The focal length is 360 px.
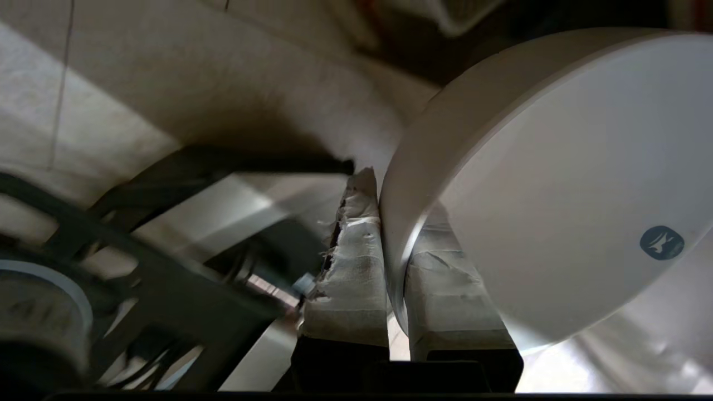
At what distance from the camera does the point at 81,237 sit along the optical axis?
232 millimetres

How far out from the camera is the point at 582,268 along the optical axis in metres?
0.146

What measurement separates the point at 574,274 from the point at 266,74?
1.960ft

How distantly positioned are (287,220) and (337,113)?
30.2 cm

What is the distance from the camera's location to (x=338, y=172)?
19.84 inches

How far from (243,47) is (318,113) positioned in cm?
17.6

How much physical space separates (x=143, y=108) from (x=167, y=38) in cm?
11.7

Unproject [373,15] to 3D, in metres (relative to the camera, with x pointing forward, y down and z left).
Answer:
(0.544, -0.279, -0.024)

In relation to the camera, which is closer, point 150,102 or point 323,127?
point 150,102

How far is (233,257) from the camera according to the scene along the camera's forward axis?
1.820ft

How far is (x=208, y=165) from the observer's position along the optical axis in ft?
1.552

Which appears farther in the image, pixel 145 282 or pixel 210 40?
pixel 210 40

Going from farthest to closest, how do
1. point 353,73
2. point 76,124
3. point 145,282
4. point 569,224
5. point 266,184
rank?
1. point 353,73
2. point 76,124
3. point 266,184
4. point 145,282
5. point 569,224

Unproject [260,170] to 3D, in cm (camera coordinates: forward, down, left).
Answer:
(46.7, -4.1, 12.4)

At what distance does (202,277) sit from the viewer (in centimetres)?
28.2

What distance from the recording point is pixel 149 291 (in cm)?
26.3

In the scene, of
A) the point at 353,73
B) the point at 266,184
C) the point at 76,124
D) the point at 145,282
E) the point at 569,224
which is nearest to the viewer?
the point at 569,224

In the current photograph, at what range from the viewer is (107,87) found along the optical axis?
21.77 inches

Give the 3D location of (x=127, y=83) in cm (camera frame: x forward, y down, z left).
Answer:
(56.0, -18.3, 35.7)

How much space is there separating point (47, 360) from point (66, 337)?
0.072ft

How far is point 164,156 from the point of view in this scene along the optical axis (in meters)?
0.632

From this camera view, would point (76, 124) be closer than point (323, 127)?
Yes

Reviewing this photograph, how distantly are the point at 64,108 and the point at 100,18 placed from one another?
148 mm
